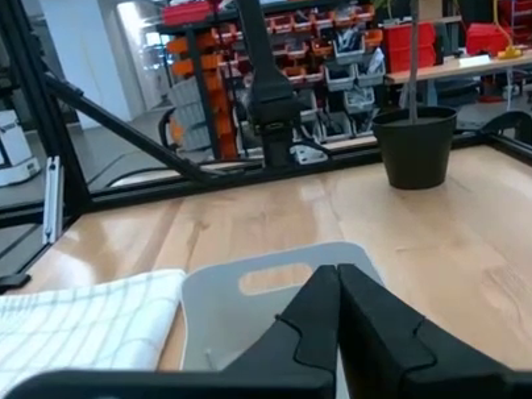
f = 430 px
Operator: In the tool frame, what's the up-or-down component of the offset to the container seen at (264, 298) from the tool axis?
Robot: 13.6cm down.
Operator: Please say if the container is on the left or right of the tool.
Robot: Left.
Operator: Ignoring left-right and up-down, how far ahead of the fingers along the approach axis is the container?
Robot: 20.7cm.
